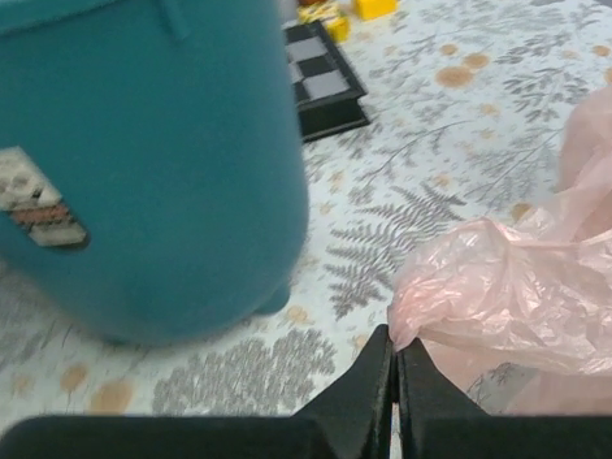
What's the z-distance of the spot at pixel (346, 347) from the camera in centimetres? Leave out the unit.
=> 40.6
Find the distance between the spot at pixel (202, 410) and the camera. (Unit: centimetres) Leave out the unit.
=> 39.7
So how far away from us is the spot at pixel (335, 46) in this picture in centimetres? Leave out the unit.
=> 61.0
Order the spot at pixel (587, 0) and the spot at pixel (278, 17) by distance to the camera: which is closest?
=> spot at pixel (278, 17)
Measure the spot at pixel (24, 364) to the spot at pixel (346, 347), straight line. (Unit: centimetres) Leave out the unit.
=> 24.1
Along the viewing direction, how far away is the spot at pixel (429, 38) in centimetres? Leave out the unit.
=> 66.3
What's the z-distance of the spot at pixel (24, 364) from the camera in centimetres? Leave out the unit.
=> 45.1
